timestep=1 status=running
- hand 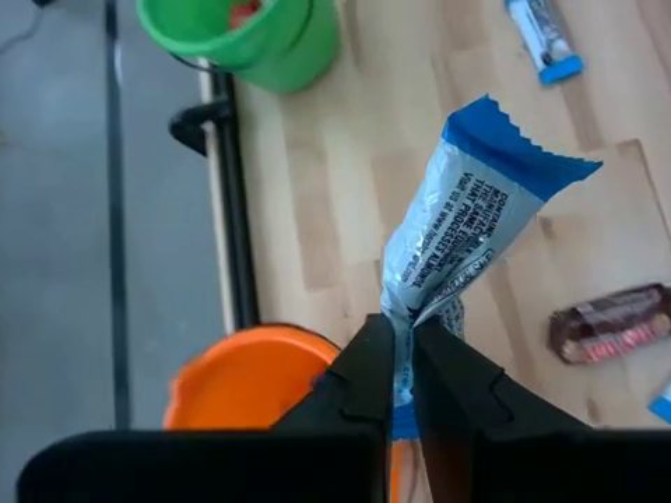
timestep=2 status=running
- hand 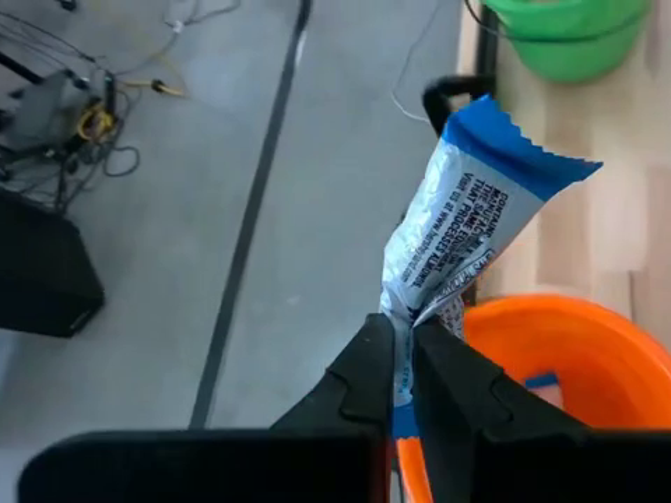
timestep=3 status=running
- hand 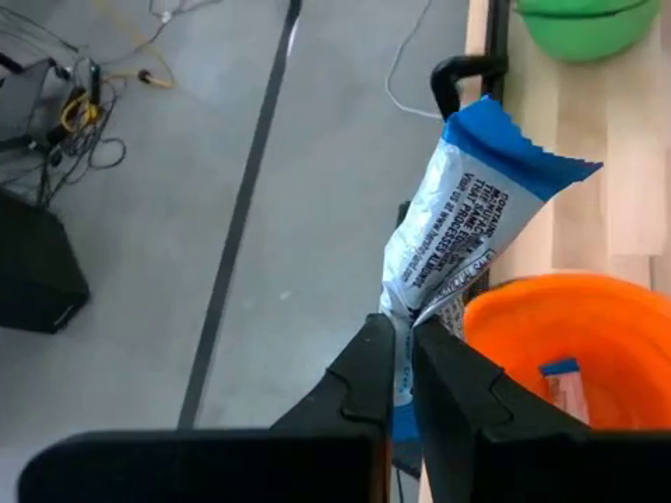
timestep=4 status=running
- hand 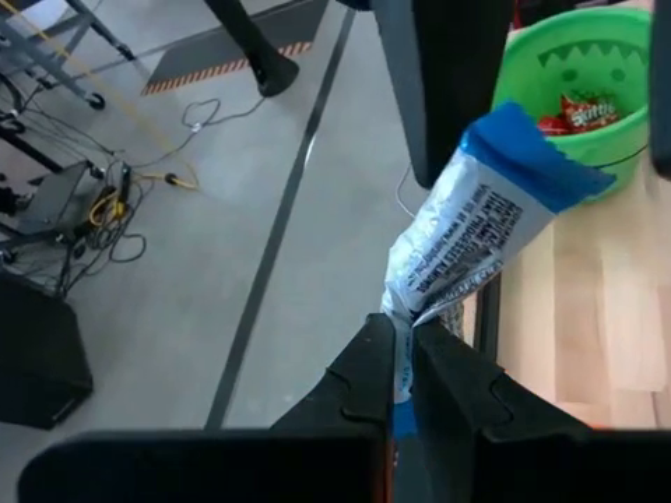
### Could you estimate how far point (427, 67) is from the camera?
9.1 centimetres.

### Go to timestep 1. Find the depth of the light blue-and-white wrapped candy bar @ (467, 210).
8.7 centimetres.

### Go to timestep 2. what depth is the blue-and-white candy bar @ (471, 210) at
8.7 centimetres.

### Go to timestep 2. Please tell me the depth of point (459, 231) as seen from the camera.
8.9 centimetres.

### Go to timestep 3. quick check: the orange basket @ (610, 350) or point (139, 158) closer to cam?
The orange basket @ (610, 350).

